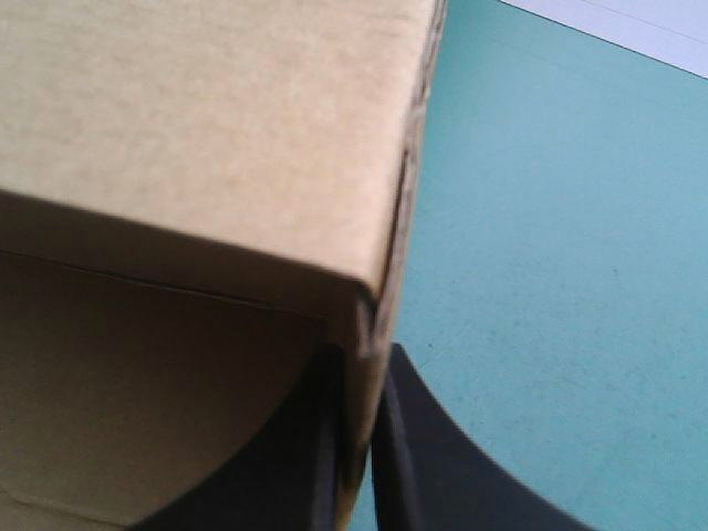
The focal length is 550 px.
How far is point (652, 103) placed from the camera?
0.403 m

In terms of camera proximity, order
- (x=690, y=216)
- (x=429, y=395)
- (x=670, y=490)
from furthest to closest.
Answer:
(x=690, y=216)
(x=670, y=490)
(x=429, y=395)

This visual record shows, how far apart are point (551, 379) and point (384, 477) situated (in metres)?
0.203

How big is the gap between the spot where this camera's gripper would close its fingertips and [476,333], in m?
0.168

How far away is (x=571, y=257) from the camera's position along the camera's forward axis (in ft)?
1.029

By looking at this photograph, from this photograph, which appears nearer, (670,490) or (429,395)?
(429,395)

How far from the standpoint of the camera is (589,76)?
413 mm

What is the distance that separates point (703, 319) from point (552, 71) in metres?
0.207

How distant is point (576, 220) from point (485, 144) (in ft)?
0.248

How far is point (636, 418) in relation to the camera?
26.2 centimetres

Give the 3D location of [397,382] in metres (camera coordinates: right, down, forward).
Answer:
(0.008, 0.026, 0.099)

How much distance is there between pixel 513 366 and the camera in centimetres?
27.0

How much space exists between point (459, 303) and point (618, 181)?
0.150 meters

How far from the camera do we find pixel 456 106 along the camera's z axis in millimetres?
376

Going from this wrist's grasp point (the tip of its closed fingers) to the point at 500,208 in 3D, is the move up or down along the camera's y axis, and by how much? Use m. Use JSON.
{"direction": "up", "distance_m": 0.051}

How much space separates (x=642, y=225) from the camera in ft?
1.094

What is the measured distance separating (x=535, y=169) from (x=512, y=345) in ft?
0.421

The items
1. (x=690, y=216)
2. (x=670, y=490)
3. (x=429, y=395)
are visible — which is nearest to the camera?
(x=429, y=395)

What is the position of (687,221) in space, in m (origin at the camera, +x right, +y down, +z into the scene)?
(0.206, -0.011, 0.340)

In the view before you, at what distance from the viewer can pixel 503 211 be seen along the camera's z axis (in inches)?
12.88

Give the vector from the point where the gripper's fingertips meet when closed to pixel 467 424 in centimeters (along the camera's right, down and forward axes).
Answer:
(5.1, 5.2, 12.8)

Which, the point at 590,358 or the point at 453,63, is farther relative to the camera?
the point at 453,63

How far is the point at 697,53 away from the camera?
46.1 cm

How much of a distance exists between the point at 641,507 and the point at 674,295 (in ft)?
0.396

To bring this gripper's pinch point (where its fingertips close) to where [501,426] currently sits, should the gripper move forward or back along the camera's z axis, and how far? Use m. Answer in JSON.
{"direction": "forward", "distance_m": 0.129}

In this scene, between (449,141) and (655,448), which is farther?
(449,141)

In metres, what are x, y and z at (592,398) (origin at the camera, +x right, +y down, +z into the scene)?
(0.115, 0.077, 0.265)
